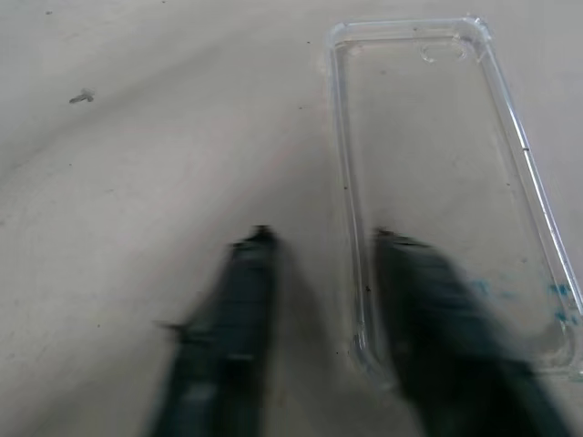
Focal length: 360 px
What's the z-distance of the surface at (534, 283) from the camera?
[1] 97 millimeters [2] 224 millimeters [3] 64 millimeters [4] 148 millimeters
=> 1
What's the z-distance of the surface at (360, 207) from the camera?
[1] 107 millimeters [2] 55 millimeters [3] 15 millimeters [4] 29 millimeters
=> 1
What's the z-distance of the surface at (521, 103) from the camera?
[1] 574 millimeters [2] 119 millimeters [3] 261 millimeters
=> 2
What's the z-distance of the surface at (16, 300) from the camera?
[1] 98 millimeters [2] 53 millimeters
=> 1
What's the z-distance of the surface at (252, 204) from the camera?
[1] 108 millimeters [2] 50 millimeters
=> 1
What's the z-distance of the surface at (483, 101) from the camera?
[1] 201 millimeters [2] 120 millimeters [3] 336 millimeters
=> 2
